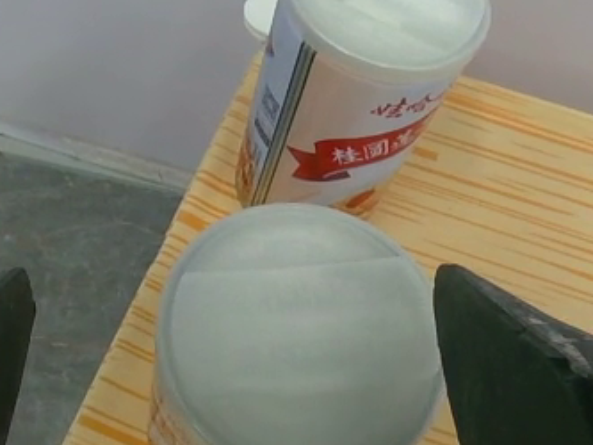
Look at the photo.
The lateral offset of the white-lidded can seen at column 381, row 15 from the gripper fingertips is 0.047m right.
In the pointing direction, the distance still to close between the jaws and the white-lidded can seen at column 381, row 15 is 0.101m.
